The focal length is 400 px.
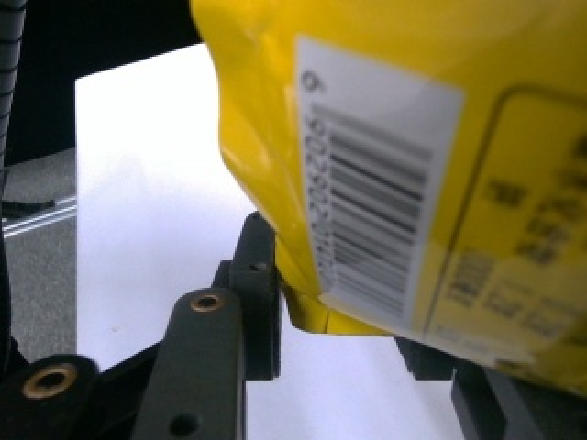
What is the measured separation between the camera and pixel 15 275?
3.452ft

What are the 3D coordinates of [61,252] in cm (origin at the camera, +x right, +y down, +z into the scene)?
(-62.7, 8.7, 108.5)

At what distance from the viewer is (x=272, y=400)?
0.17 m

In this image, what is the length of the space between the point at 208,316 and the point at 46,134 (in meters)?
1.16

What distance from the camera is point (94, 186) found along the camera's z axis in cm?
26.0

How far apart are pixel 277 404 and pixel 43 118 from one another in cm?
106.9

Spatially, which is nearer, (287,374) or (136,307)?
(287,374)

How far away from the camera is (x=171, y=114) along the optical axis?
29.7cm

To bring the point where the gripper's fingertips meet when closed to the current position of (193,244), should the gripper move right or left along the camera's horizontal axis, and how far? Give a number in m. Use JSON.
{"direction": "left", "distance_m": 0.066}

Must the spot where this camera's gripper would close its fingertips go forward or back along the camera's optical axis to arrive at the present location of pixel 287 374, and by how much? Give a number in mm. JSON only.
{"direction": "forward", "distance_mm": 61}

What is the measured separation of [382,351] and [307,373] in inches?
1.35

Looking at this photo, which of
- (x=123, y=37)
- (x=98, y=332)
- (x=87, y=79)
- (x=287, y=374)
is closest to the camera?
(x=287, y=374)

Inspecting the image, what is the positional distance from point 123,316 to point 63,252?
1.04 metres

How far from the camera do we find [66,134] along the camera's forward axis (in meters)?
1.04

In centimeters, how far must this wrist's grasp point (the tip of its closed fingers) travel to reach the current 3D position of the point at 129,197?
17.9

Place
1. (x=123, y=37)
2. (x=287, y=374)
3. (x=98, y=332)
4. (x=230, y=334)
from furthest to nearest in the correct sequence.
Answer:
1. (x=123, y=37)
2. (x=98, y=332)
3. (x=287, y=374)
4. (x=230, y=334)

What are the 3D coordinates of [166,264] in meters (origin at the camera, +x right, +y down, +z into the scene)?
(-0.068, 0.024, 0.215)

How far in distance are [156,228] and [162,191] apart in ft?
0.10

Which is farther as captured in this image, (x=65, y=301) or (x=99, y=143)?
(x=65, y=301)

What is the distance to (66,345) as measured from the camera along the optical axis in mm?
930

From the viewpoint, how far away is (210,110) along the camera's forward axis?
29.4cm

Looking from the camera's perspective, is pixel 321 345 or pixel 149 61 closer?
pixel 321 345

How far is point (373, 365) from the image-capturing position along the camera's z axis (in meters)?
0.17

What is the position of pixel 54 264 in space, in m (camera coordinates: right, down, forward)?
(-0.634, 0.119, 1.063)

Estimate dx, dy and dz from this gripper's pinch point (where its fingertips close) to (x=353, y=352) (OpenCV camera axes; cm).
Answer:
(1.6, 5.2, 6.3)

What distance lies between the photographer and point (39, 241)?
1113mm

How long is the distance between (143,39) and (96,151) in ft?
2.39
